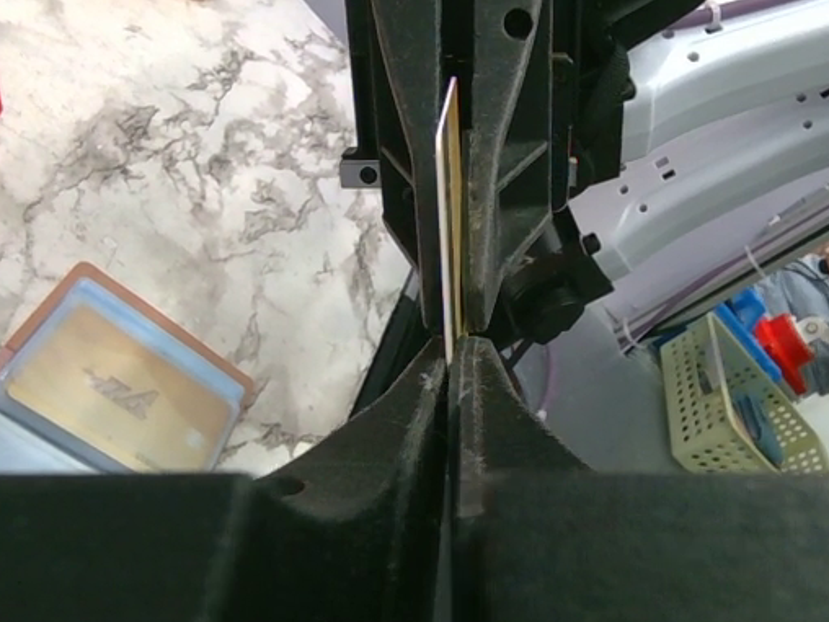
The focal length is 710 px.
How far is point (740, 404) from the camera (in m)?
0.917
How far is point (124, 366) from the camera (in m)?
0.315
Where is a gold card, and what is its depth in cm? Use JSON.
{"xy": [93, 381], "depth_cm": 30.0}
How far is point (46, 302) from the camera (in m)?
0.311
